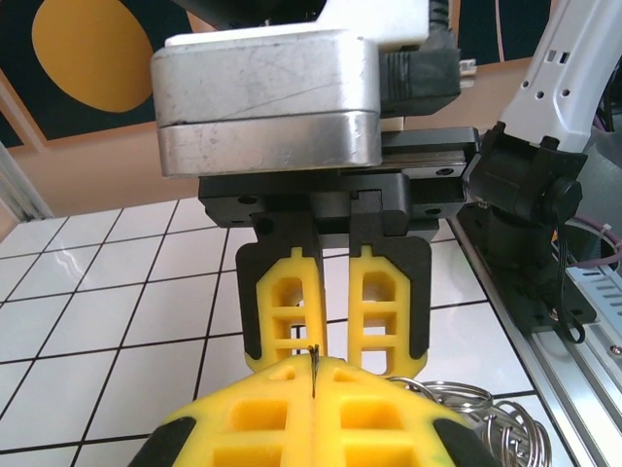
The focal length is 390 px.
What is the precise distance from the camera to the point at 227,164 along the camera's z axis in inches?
2.89

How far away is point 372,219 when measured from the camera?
124 millimetres

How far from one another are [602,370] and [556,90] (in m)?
0.235

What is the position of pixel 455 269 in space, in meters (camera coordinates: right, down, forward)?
(0.165, 0.038, 0.434)

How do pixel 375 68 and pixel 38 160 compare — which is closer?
pixel 375 68

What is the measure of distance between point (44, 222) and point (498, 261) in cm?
71.1

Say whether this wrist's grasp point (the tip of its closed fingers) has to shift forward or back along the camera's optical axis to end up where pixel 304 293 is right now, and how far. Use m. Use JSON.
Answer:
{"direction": "forward", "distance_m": 0.032}

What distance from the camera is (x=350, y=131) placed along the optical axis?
6.7 centimetres

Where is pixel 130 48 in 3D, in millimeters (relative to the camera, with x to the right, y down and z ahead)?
(-272, -285, 580)

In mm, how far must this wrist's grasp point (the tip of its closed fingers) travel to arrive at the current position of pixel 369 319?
41

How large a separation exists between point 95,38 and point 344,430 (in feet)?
2.254

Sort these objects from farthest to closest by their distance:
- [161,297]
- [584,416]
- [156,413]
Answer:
[161,297], [156,413], [584,416]

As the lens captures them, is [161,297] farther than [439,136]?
Yes

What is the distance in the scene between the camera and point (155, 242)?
564mm

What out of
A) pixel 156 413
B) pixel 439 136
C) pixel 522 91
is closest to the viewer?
pixel 439 136

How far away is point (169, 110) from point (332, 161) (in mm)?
33

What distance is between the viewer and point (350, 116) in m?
0.067

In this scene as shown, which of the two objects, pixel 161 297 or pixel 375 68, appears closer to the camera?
pixel 375 68

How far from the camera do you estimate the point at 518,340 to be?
13.96 inches

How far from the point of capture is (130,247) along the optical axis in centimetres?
56.4

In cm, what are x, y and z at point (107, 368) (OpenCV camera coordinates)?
(-21.3, 14.0, 40.3)

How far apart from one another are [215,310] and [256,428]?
1.262 ft

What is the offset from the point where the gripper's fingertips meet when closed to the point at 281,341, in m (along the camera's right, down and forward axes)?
(-0.011, 0.001, 0.034)

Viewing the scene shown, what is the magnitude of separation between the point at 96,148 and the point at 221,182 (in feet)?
2.166

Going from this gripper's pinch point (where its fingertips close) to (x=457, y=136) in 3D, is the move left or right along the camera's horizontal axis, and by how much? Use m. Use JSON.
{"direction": "right", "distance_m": 0.049}

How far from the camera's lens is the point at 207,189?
0.130m

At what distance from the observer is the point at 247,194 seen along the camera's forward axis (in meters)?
0.128
